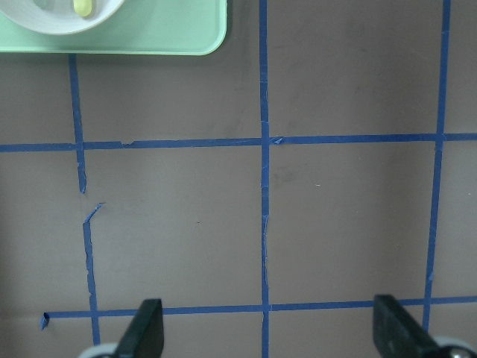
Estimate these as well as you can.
**Can you tell me the distance from the gripper's fingers to the white plate at x=45, y=16? (in meters) Answer in JSON.**
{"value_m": 0.446}

